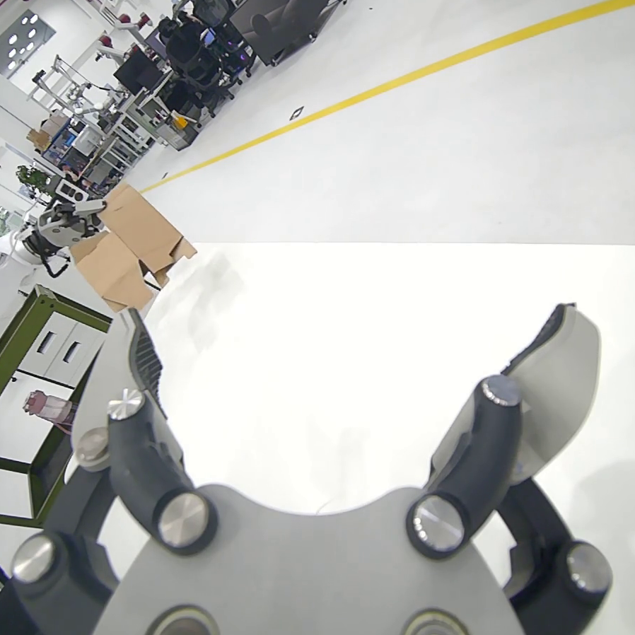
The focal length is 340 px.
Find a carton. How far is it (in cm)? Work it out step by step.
Location: (139, 239)
Edge pixels: (92, 286), (161, 214)
Size in pixels = √((161 - 92)² + (286 - 214)²) = 100 px
Actual size ≈ 16.2 cm
Distance = focal length · actual size / size in pixels = 340 · 16.2 / 100 = 55.1 cm
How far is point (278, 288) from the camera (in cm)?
52.5
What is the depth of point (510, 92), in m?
1.33
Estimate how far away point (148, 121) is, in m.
3.88
